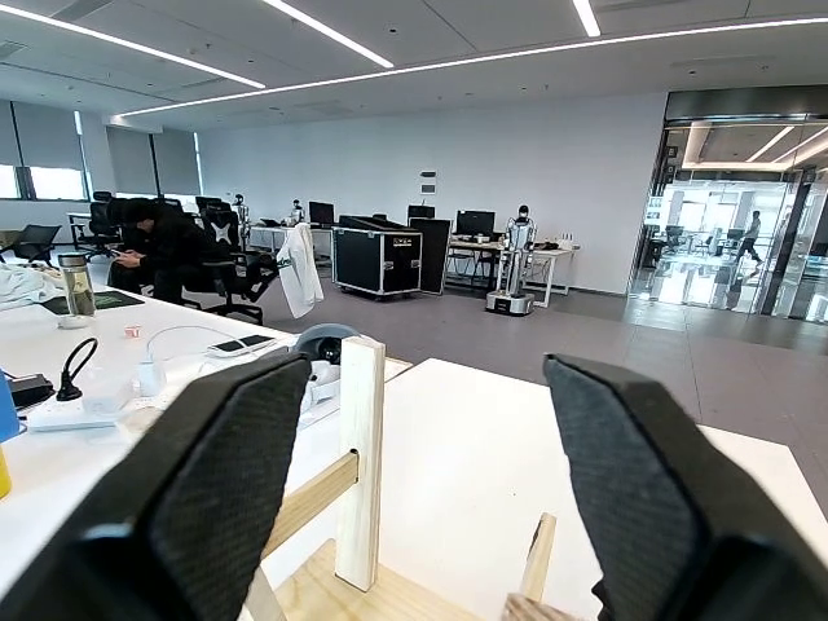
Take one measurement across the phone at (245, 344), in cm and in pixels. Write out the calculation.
Physical span ≈ 14.9 cm
Edges: (209, 354), (271, 338)
Span in the image = √((271 − 209)² + (354 − 338)²) = 64 px
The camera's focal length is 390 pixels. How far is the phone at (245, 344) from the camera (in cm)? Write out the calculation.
Distance = focal length × physical span / span in the image = 390 × 14.9 / 64 = 90.8 cm
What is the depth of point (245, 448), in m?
0.066
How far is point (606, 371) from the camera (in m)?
0.076
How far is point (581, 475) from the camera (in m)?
0.076
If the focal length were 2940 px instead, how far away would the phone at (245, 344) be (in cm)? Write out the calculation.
Distance = focal length × physical span / span in the image = 2940 × 14.9 / 64 = 684.5 cm
